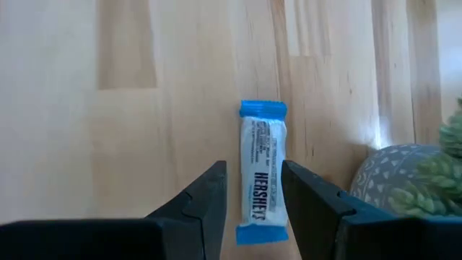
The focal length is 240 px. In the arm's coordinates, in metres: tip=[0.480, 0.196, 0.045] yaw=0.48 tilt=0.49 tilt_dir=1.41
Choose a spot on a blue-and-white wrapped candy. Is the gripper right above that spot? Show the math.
Blue-and-white wrapped candy: at (263, 170)
Where the gripper would land: (228, 159)
Error right in the image ≈ 0.017 m
Error up in the image ≈ -0.006 m
Image right, in the arm's axes = (cos(yaw), sin(yaw)) = (cos(0.48), sin(0.48)) = (0.887, 0.462)
Image up, in the arm's axes = (-sin(yaw), cos(yaw)) = (-0.462, 0.887)
Move = error right × image right + error up × image up = 0.017 × (0.887, 0.462) + (-0.006) × (-0.462, 0.887) = (0.018, 0.003) m
Goal = tip + move = (0.480, 0.196) + (0.018, 0.003) = (0.498, 0.199) m
Distance to move = √(0.018² + 0.003²) = 0.018 m
Lined up (within 0.02 m)? 0.018 < 0.02, so yes
